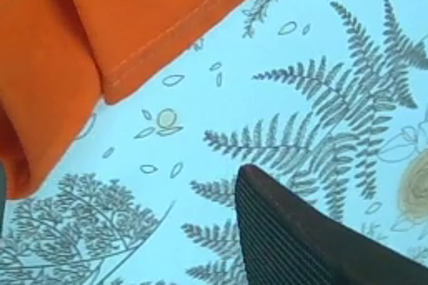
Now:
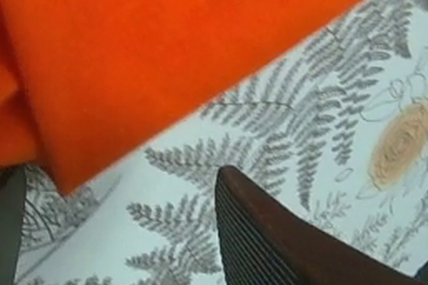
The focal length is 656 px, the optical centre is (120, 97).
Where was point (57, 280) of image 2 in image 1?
[133, 282]
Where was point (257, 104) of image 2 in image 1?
[278, 147]
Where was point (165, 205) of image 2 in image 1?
[213, 227]
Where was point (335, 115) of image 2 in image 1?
[353, 157]
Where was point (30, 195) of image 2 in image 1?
[108, 214]
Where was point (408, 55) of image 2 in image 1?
[415, 106]
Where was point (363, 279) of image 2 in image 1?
on the gripper
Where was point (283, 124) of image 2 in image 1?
[305, 163]
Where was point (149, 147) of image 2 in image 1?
[193, 180]
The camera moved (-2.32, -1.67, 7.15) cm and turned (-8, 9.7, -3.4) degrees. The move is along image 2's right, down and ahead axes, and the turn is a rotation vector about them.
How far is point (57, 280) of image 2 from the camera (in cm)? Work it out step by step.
Match in image 1: (133, 282)
Lens distortion: small
With the camera's turn undone = (133, 282) rotated by (8, -9.7, 3.4) degrees = (14, 185)
Parallax in y = 185 − 280 = -95 px
Pixels from centre = 185 − 97 = 88 px
Depth = (focal length × move down − pixels from centre × move ahead) / parallax = (656 × (-1.67) − 88 × 7.15) / (-95) = (-1095.52 − 629.2) / (-95) = -1724.72 / (-95) = 18.2 cm
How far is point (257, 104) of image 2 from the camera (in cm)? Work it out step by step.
Match in image 1: (278, 147)
Lens distortion: small
With the camera's turn undone = (278, 147) rotated by (8, -9.7, 3.4) degrees = (163, 61)
Parallax in x = 163 − 257 = -94 px
Pixels from centre = 163 − 120 = 43 px
Depth = (focal length × move right − pixels from centre × move ahead) / parallax = (656 × (-2.32) − 43 × 7.15) / (-94) = (-1521.92 − 307.45) / (-94) = -1829.37 / (-94) = 19.5 cm
